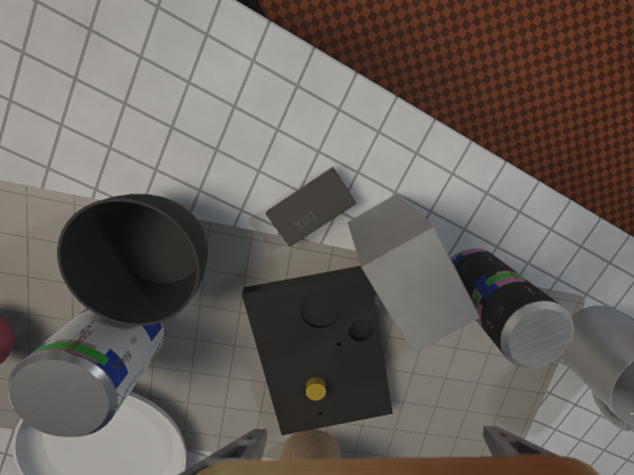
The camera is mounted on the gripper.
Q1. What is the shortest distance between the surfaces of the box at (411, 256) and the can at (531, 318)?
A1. 1.8 cm

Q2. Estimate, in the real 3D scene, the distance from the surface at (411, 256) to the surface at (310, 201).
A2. 13.0 cm

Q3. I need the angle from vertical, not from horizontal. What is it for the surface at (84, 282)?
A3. 3°

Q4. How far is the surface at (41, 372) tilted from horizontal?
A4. 0°

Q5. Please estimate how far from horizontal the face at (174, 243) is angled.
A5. 0°

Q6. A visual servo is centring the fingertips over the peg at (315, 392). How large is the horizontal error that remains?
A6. 14.8 cm

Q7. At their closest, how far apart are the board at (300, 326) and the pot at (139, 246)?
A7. 3.9 cm

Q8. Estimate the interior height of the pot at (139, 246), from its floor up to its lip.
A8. 6.3 cm

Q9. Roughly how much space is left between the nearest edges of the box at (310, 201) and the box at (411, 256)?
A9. 1.3 cm

